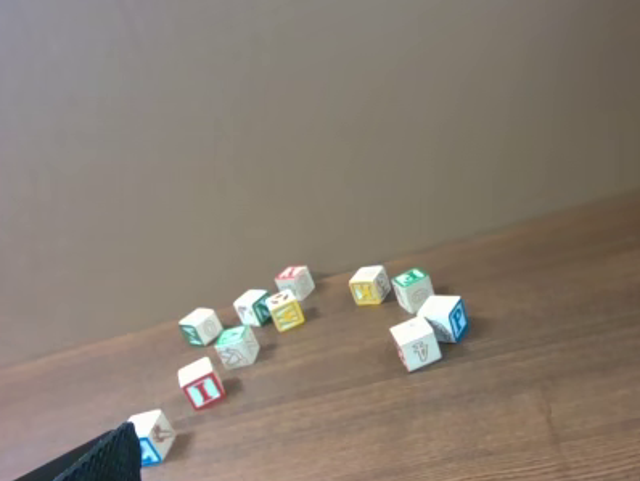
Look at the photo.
**Give me the depth of the plain whitish cube near (414, 333).
[a] 42.2 cm [b] 29.5 cm [c] 60.6 cm**
a

**fingertips to the green-faced cube near (414, 285) under 50 cm?
[a] Yes [b] No**
a

**How far is the stray cube near (151, 427) in front of your fingers, counting only the gripper's forward direction?
[a] 8.8 cm [b] 5.2 cm [c] 25.1 cm [d] 14.8 cm**
c

**Estimate the left/right move needed to align the gripper with the plain whitish cube near (414, 333). Answer in cm.**
Right: 1.6 cm

